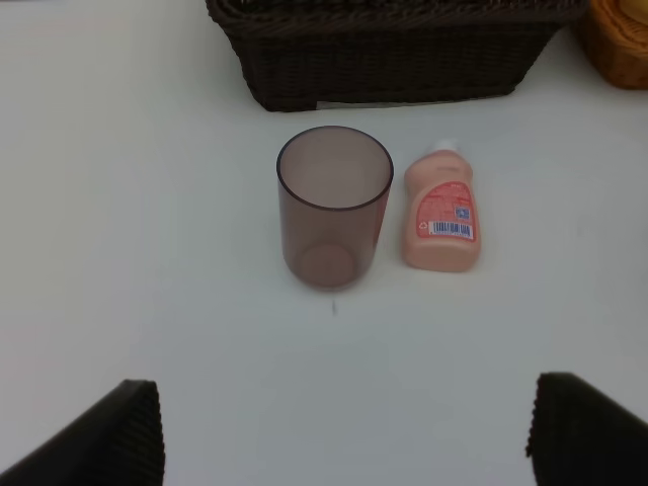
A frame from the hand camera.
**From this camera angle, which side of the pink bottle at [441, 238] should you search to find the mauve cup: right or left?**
left

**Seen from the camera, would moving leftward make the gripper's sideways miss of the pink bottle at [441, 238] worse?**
yes

